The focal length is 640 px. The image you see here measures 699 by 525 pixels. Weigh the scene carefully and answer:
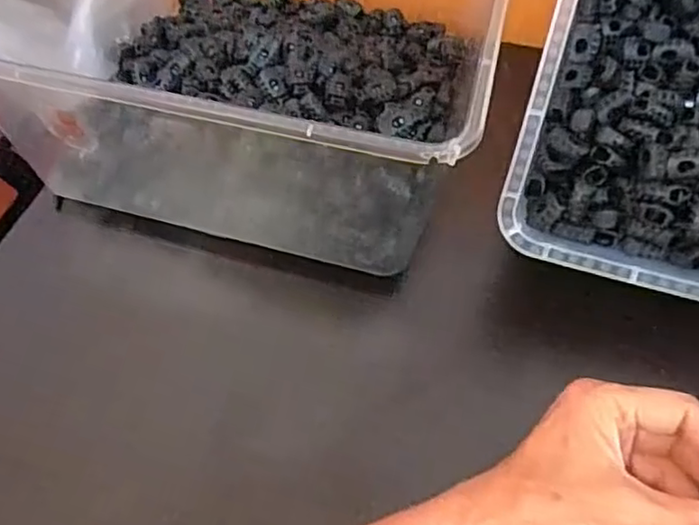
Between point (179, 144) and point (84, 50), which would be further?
point (84, 50)

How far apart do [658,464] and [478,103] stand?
0.621 feet

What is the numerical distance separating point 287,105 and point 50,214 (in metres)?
0.19

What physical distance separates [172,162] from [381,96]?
143 mm

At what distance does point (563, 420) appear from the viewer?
0.31 m

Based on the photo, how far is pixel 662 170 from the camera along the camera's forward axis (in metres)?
0.35

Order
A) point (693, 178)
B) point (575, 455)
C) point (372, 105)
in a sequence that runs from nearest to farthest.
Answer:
point (575, 455), point (693, 178), point (372, 105)

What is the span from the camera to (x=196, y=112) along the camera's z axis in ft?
1.00

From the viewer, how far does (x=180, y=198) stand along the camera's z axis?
412mm

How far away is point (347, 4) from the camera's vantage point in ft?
1.78

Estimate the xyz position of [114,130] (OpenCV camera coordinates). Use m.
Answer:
(-0.163, -0.092, 0.426)

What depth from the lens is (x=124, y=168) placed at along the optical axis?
0.42 m

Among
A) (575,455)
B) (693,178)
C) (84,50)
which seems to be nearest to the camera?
(575,455)

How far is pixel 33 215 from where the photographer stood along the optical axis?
443 millimetres

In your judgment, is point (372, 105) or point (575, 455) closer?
point (575, 455)

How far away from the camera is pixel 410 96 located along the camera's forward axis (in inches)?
16.27

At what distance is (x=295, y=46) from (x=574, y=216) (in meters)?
0.21

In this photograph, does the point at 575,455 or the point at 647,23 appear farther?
the point at 647,23

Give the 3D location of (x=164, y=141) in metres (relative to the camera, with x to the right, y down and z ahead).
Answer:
(-0.123, -0.081, 0.412)

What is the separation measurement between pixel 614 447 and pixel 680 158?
157 mm

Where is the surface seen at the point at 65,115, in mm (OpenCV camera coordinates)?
(-162, -83, 346)

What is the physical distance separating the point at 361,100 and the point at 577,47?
0.13m

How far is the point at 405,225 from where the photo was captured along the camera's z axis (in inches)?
16.13
